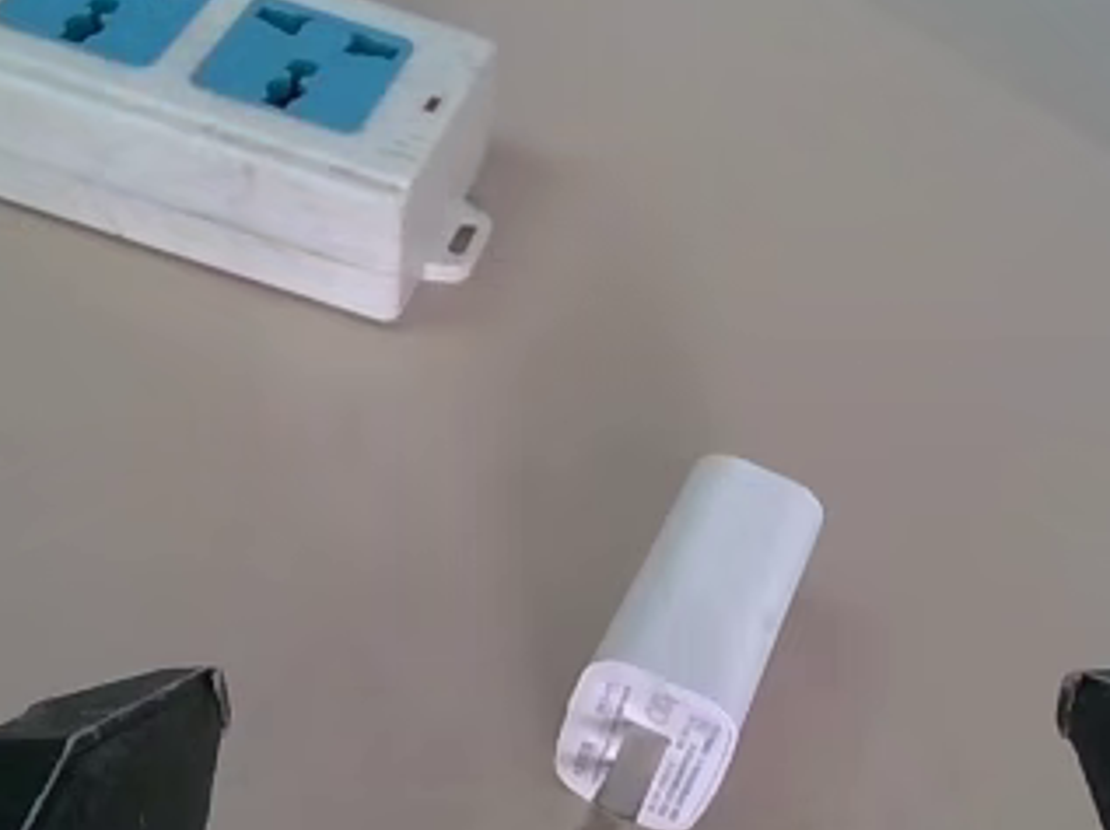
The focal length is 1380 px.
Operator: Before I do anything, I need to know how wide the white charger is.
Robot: 2.3 cm
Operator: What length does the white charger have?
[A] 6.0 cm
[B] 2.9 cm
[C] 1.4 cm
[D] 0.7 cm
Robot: A
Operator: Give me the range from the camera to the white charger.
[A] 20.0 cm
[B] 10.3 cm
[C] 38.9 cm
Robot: A
